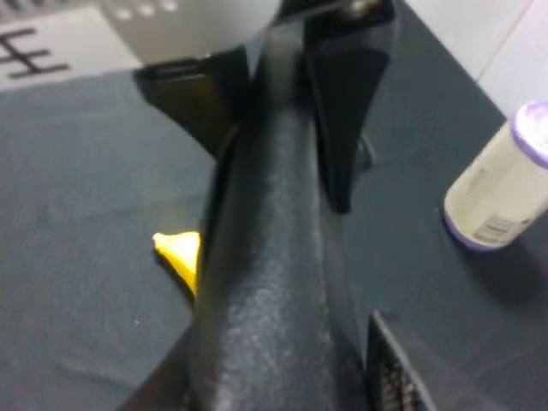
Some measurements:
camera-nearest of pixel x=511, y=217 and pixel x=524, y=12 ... pixel x=511, y=217
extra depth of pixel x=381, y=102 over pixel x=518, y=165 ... 15.8 centimetres
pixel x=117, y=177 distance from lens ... 40.2 centimetres
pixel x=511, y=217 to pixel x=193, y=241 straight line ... 23.4 centimetres
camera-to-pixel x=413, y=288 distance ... 39.8 centimetres
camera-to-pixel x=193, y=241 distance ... 36.4 centimetres
